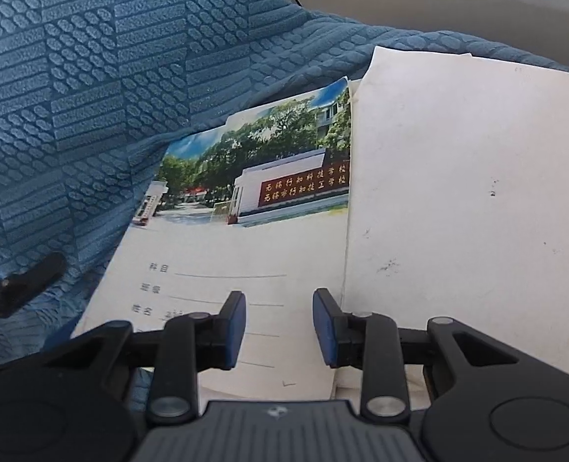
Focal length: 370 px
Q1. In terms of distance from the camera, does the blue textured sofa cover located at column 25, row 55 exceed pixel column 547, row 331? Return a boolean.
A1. true

